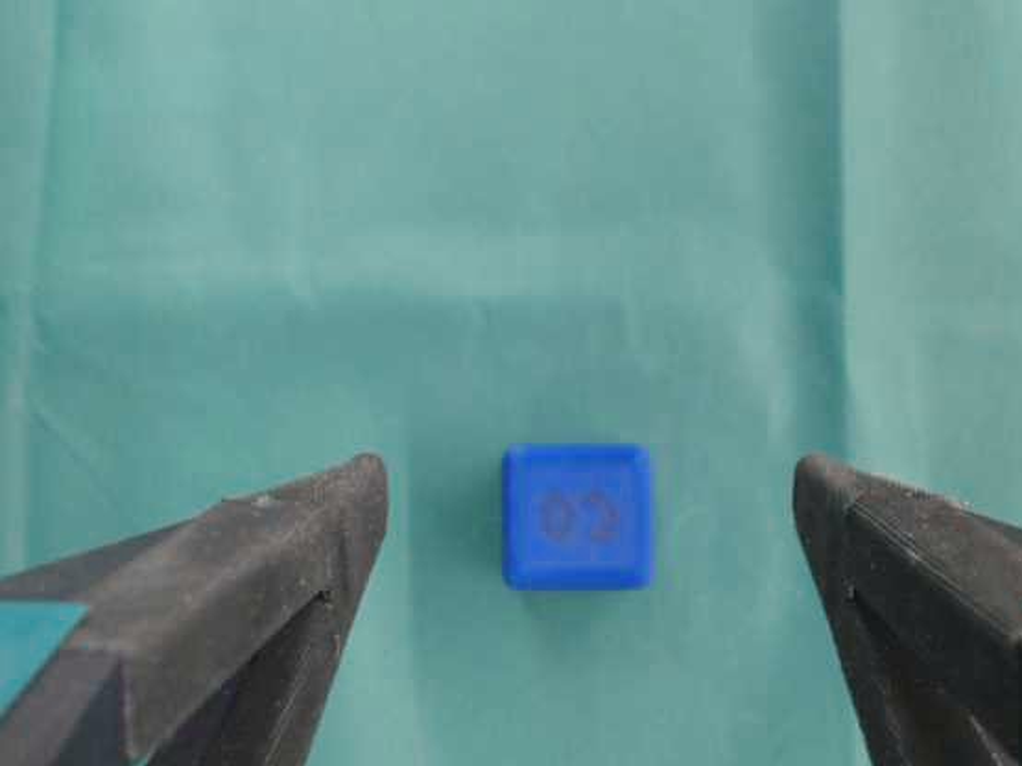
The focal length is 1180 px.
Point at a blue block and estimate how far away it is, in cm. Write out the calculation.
Location: (578, 515)
Edge pixels: (502, 517), (653, 517)
Apparent span = 653 − 502 = 151 px
Physical span ≈ 4.0 cm
Depth = focal length × physical span ÷ apparent span = 1180 × 4.0 ÷ 151 = 31.3 cm
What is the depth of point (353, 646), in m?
0.34
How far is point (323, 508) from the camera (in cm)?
13.8
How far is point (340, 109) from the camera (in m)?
0.36
